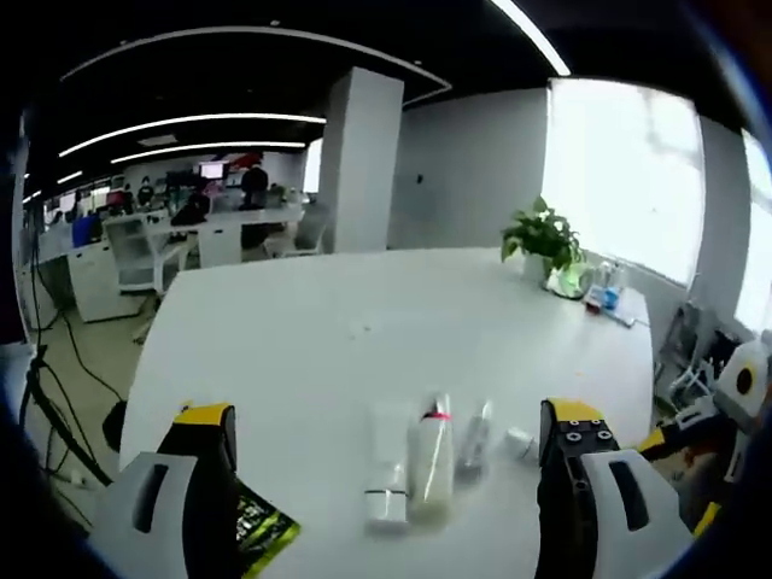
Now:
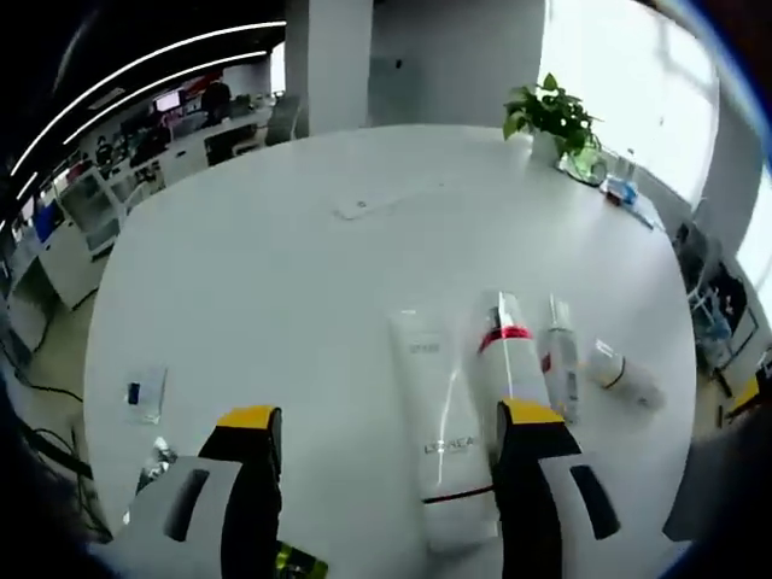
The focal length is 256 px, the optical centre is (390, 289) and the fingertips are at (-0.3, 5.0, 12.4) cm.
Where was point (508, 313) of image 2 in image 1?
[442, 405]
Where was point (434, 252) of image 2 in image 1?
[412, 366]
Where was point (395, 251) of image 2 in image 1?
[384, 362]
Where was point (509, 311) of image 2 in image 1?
[443, 404]
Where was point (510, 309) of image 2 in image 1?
[445, 403]
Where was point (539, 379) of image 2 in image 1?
[449, 444]
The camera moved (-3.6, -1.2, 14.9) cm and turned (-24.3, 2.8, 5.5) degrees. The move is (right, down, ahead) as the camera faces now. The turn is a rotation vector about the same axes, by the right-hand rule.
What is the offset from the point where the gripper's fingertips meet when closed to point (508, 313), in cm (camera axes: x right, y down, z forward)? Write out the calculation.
In image 1: (442, 405)
Lens distortion: small
Without the rotation = (442, 405) rotated by (24.3, -2.8, -5.5) degrees = (430, 285)
Disparity in x = 430 - 508 = -78 px
Pixels from centre = 430 - 390 = 40 px
Depth = (focal length × move right - pixels from centre × move ahead) / disparity = (256 × (-3.6) - 40 × 14.9) / (-78) = (-921.6 - 596) / (-78) = -1517.6 / (-78) = 19.5 cm
Right of the camera ≈ 9.7 cm
Down from the camera ≈ 1.9 cm
From the fingertips = (right, down, depth) - fingertips = (9.7, 1.9, 19.5) - (-0.3, 5.0, 12.4) = (10.0, -3.1, 7.1) cm
Would the fingertips close on that exact spot? no
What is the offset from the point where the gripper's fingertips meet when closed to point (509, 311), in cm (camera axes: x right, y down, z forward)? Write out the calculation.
In image 1: (443, 404)
Lens distortion: small
Without the rotation = (443, 404) rotated by (24.3, -2.8, -5.5) degrees = (431, 284)
Disparity in x = 431 - 509 = -78 px
Pixels from centre = 431 - 390 = 41 px
Depth = (focal length × move right - pixels from centre × move ahead) / disparity = (256 × (-3.6) - 41 × 14.9) / (-78) = (-921.6 - 610.9) / (-78) = -1532.5 / (-78) = 19.6 cm
Right of the camera ≈ 9.9 cm
Down from the camera ≈ 1.9 cm
From the fingertips = (right, down, depth) - fingertips = (9.9, 1.9, 19.6) - (-0.3, 5.0, 12.4) = (10.2, -3.1, 7.2) cm
Would the fingertips close on that exact spot? no
